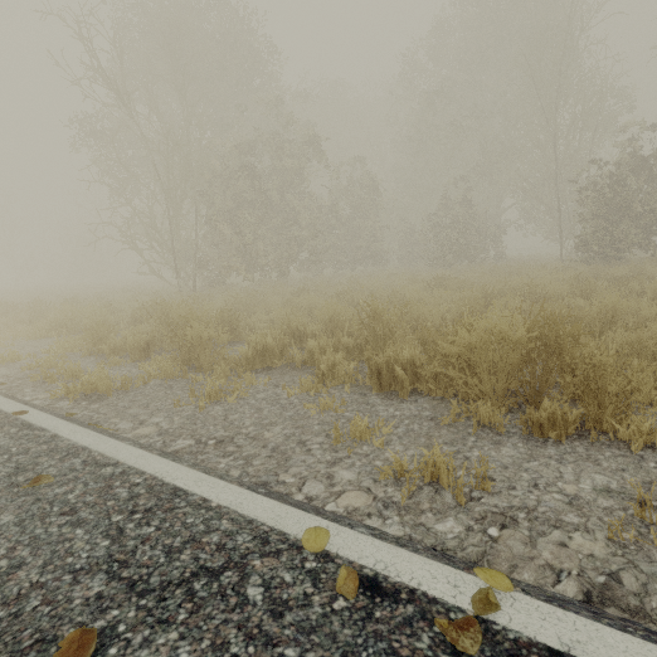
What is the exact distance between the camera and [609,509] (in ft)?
6.21

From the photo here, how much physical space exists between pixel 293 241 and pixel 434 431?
14815 mm

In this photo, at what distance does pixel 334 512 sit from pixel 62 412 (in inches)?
122

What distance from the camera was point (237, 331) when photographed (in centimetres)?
667

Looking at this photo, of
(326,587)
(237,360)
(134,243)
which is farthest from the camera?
(134,243)

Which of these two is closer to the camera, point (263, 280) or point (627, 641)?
point (627, 641)

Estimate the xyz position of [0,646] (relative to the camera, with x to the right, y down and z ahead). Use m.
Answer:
(-0.97, 0.94, 1.33)

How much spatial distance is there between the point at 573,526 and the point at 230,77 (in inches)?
930

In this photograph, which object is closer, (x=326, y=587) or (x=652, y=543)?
(x=326, y=587)

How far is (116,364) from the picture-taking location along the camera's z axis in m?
5.87

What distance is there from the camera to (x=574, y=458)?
2.35 meters

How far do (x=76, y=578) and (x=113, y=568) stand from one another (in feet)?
0.39

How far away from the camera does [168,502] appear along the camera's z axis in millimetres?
2057

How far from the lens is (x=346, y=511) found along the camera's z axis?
80.5 inches

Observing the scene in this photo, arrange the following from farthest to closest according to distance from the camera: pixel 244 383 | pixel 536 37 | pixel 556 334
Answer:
pixel 536 37, pixel 244 383, pixel 556 334

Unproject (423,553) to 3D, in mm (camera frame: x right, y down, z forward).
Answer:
(373, 865, 1587)

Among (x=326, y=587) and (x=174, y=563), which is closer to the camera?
(x=326, y=587)

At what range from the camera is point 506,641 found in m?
1.17

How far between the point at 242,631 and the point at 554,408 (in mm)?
2228

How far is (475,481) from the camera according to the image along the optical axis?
224 cm

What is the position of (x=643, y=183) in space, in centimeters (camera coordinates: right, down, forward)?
(1103, -509, 1304)
